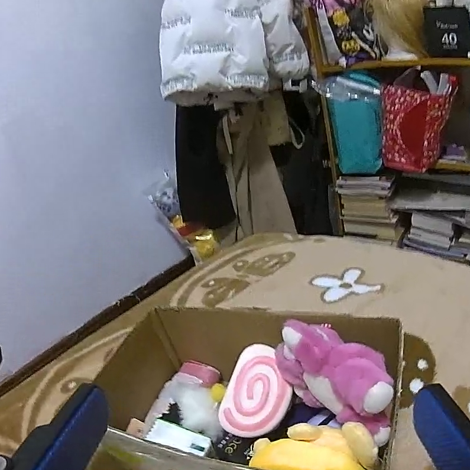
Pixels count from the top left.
The yellow plush at (343, 453) doesn't move. Which way, right or left, does the pink swirl roll need to travel in the image to reach it?

right

Across the image, toward the box at (165, 339), which way does the yellow plush at (343, 453) need to go? Left or right?

left

To be at the box at (165, 339), must the pink plush at (333, 373) go farther from the camera or closer to it?

farther

Is the pink swirl roll narrower than a width of 2 cm?

nope

What 3D move in camera directions (left/right, up/down, forward/back) takes the pink plush at (333, 373) to the position of the pink swirl roll at (257, 397)? I need it in cm. Count left and up and forward as positive.

(5.1, -3.4, 5.7)

From where the camera sits, is the box at (165, 339) closer or farther than the yellow plush at (343, 453)?

farther

Relative to where the yellow plush at (343, 453) is in the frame, is the pink plush at (333, 373) up or down?

up

